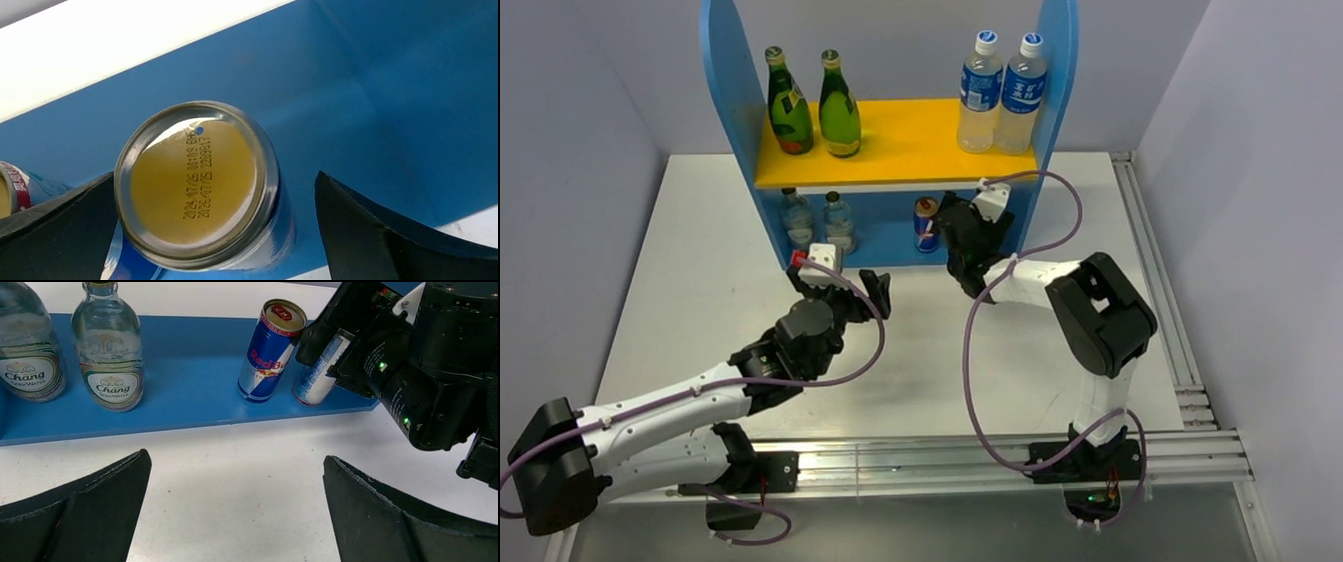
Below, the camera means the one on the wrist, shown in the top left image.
L/R offset to the tilted can at x=197, y=185 (centimetres; use signs: + is right):
-0.5
